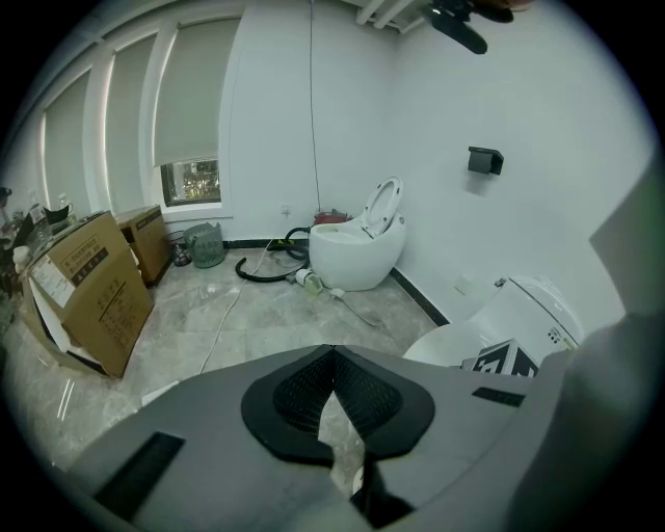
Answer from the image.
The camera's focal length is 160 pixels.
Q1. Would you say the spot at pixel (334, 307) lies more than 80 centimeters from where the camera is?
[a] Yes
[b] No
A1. [a]

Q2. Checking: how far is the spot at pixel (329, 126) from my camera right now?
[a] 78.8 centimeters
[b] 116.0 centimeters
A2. [b]

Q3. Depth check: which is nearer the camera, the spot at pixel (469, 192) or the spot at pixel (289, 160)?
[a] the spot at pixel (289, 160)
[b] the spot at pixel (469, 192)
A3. [b]

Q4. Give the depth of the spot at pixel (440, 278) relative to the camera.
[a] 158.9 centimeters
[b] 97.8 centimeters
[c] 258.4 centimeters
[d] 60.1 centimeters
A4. [b]

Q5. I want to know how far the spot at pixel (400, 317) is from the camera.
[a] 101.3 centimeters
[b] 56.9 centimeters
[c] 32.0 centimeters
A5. [a]

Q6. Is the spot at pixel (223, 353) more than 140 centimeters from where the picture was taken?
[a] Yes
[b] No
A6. [b]

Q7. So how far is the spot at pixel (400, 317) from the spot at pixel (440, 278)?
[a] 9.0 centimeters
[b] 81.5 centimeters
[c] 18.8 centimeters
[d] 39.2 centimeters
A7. [d]

